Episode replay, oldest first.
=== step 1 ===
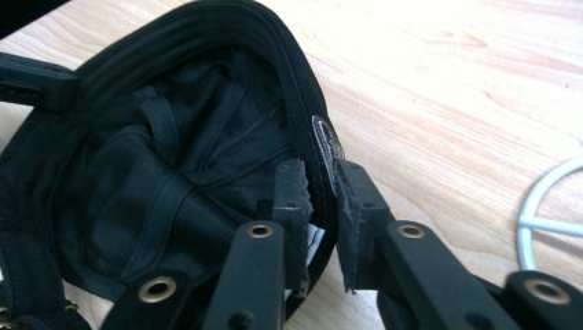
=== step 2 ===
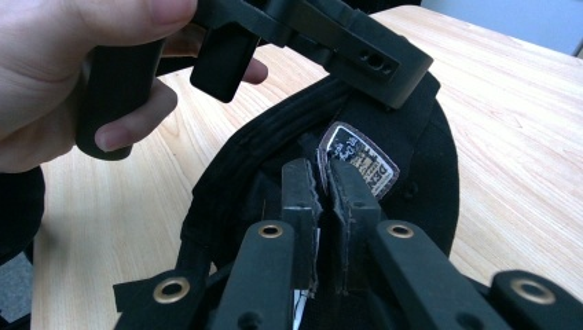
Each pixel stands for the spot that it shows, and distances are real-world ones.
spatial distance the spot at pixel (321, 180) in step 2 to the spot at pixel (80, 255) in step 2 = 20.1 cm
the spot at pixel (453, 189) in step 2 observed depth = 14.6 cm
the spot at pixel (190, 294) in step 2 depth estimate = 5.6 cm
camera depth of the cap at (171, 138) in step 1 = 18.7 cm
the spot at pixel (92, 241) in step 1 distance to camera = 16.1 cm
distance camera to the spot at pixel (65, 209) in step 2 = 24.1 cm
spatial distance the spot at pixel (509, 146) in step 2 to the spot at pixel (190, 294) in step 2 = 30.2 cm
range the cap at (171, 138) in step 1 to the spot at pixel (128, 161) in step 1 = 2.9 cm
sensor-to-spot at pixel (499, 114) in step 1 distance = 18.6 cm
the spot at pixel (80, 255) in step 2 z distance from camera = 21.1 cm
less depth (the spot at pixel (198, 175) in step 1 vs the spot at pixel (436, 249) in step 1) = the spot at pixel (436, 249) in step 1
